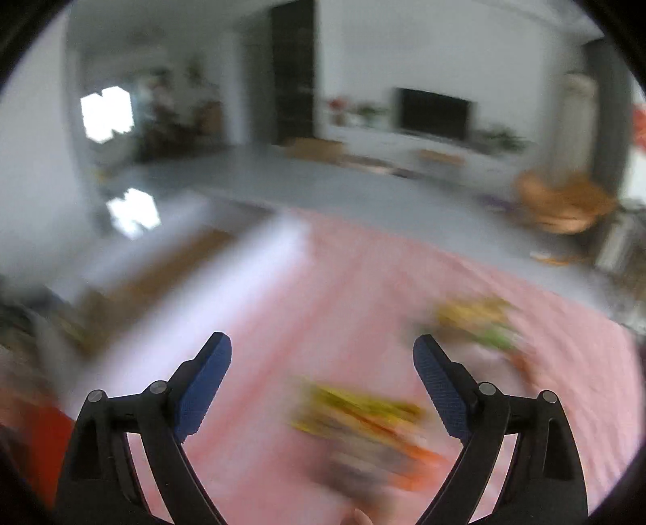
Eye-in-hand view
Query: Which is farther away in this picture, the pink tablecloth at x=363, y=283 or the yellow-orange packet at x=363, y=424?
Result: pink tablecloth
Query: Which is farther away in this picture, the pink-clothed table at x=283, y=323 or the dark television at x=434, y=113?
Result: dark television
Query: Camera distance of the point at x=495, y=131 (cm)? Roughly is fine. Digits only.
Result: 178
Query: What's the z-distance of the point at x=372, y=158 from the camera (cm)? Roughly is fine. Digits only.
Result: 259
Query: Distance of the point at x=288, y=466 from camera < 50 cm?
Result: Yes
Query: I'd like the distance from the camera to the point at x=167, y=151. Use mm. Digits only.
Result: 3581
